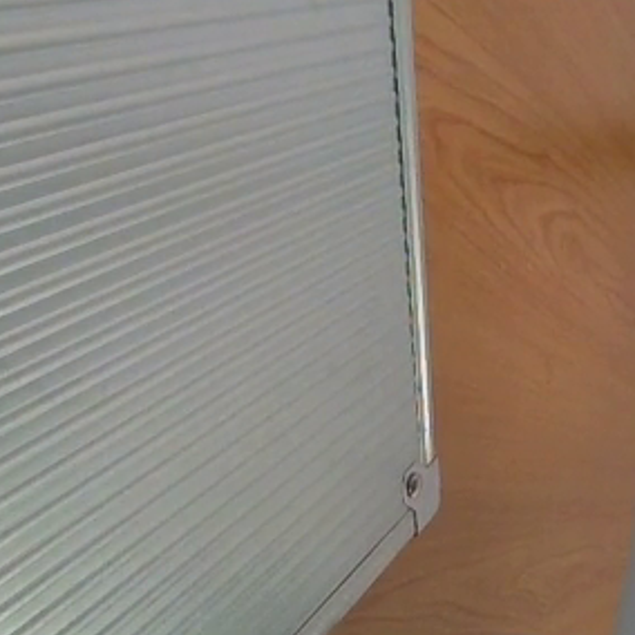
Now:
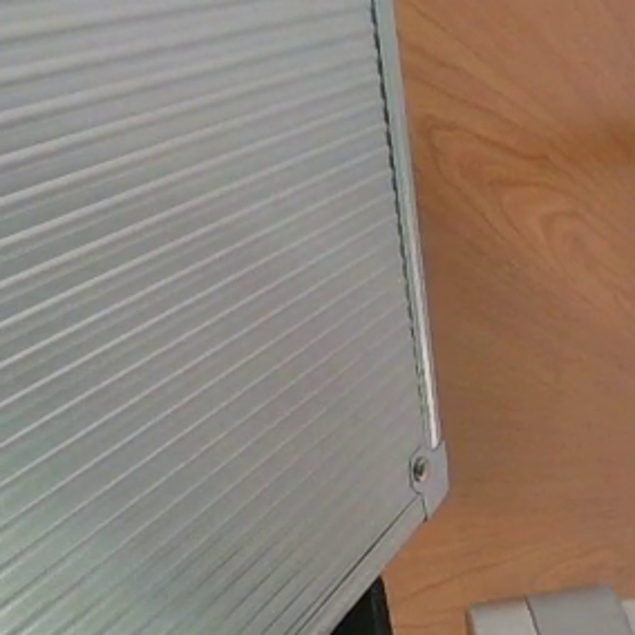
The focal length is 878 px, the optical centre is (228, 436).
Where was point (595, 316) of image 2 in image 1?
[589, 318]
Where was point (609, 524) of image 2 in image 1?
[592, 526]
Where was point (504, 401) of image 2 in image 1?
[496, 399]
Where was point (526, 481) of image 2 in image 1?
[514, 481]
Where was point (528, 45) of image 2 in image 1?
[536, 43]
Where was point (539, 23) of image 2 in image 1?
[548, 21]
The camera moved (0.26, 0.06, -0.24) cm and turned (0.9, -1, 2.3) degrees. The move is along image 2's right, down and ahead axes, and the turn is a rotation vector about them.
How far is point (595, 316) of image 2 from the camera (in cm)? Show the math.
In image 1: (589, 318)
Lens distortion: small
Corrected for the turn = (589, 318) rotated by (-0.9, 1, -2.3) degrees = (601, 316)
Parallax in x = 601 - 595 = 6 px, too small to triangulate
Depth ≈ 54.5 cm
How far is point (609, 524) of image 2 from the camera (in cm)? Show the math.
In image 1: (592, 526)
Lens distortion: small
Corrected for the turn = (592, 526) rotated by (-0.9, 1, -2.3) degrees = (614, 526)
Parallax in x = 614 - 609 = 5 px, too small to triangulate
Depth ≈ 60.3 cm
